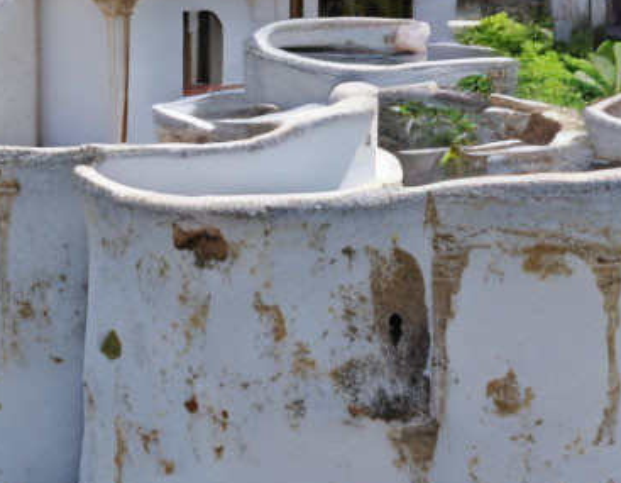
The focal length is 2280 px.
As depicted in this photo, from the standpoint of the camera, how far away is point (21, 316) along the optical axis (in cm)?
2236

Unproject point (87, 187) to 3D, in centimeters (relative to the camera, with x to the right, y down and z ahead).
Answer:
(-200, -49, 2059)

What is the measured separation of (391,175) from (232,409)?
3939 mm

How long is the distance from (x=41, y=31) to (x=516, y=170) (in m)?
9.38

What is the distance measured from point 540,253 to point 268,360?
8.55ft

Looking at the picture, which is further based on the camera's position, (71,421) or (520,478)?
(71,421)

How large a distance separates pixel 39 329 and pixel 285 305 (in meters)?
3.72

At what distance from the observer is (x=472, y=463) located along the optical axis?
19256 millimetres

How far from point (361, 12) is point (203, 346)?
17283mm

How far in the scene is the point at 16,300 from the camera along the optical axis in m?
22.3

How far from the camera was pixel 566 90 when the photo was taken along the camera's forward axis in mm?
30104

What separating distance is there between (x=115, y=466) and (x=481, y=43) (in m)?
14.2

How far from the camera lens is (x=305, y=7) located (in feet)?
109

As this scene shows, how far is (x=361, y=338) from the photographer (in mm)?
19543

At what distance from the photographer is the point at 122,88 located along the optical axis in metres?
30.0

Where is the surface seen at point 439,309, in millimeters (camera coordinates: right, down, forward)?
(1078, 568, 19141)

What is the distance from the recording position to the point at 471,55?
28718 millimetres

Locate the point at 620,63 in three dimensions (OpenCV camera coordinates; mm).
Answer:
(4002, -2293, 29247)

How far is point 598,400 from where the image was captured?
61.4 ft
